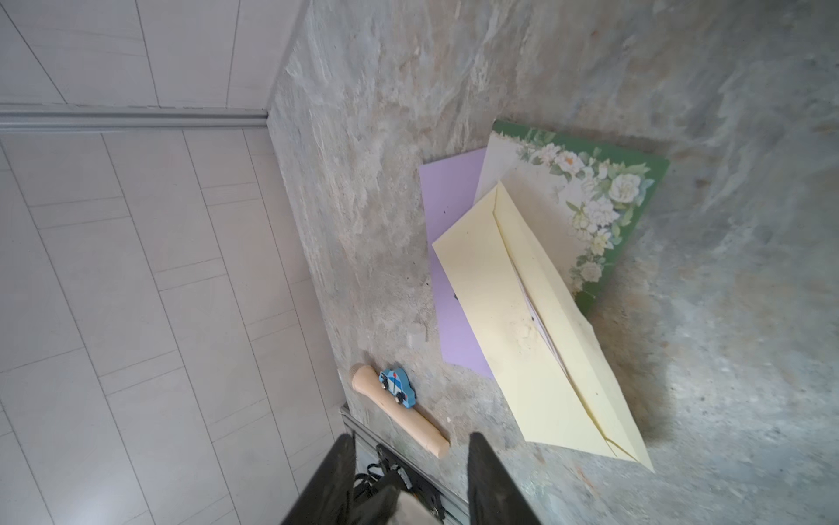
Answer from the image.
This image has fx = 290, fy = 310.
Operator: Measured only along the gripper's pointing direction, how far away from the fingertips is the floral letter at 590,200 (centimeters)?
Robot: ~13.3 cm
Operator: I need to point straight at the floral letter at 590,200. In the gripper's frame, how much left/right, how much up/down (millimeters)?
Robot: 125 mm to the right; 46 mm up
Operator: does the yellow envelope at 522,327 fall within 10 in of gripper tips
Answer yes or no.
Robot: yes
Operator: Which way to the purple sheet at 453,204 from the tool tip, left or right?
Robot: right
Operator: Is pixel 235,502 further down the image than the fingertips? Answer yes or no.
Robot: yes
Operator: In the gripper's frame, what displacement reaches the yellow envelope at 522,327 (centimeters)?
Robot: 10.7 cm to the right; 6.3 cm down; 15.3 cm forward
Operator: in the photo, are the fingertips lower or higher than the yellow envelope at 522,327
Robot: lower
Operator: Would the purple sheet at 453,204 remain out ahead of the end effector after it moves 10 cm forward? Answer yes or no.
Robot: yes
